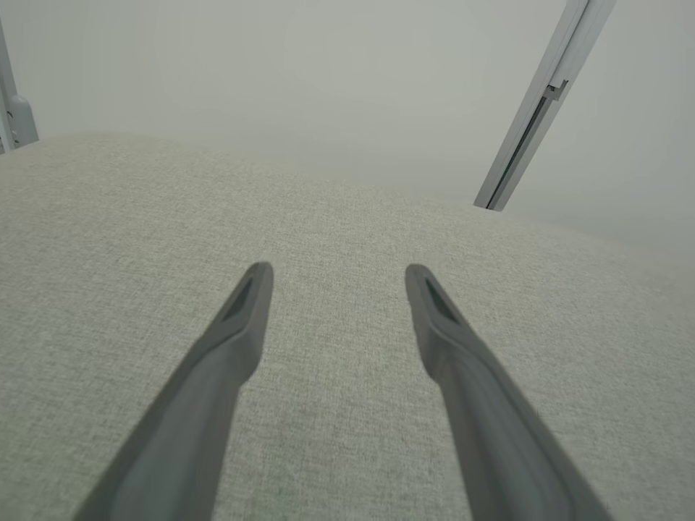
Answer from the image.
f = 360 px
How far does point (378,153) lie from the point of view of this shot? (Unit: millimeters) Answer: The depth of point (378,153) is 693 mm.
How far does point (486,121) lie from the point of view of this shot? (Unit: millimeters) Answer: The depth of point (486,121) is 636 mm.
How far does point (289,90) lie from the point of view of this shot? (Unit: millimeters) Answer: The depth of point (289,90) is 644 mm.
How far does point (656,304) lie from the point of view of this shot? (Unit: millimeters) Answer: The depth of point (656,304) is 309 mm.
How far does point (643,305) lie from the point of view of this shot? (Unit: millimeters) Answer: The depth of point (643,305) is 304 mm.
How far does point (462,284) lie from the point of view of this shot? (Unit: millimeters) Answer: The depth of point (462,284) is 269 mm.
